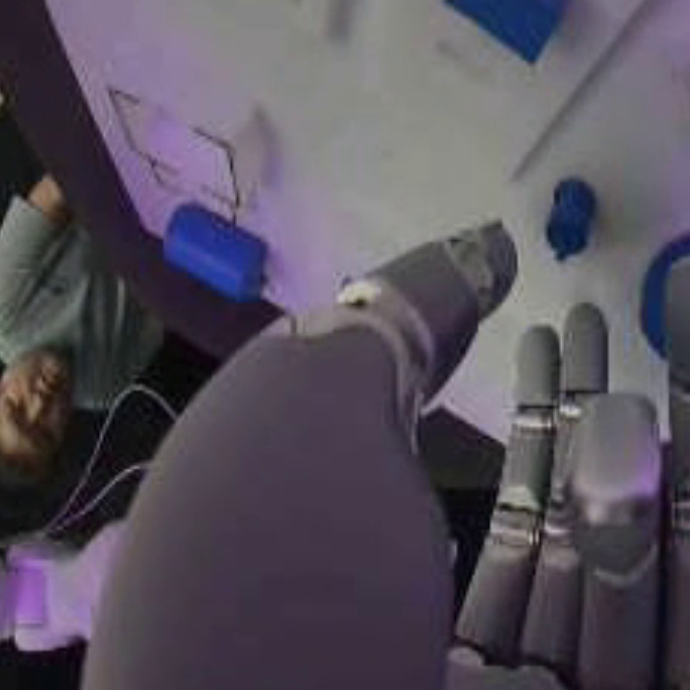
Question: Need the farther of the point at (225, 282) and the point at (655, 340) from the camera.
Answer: the point at (225, 282)

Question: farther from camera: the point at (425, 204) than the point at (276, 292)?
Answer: nope

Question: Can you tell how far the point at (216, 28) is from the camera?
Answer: ~131 millimeters

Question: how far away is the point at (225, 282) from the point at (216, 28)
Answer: ~131 millimeters

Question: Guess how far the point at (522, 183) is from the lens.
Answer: ~121 millimeters

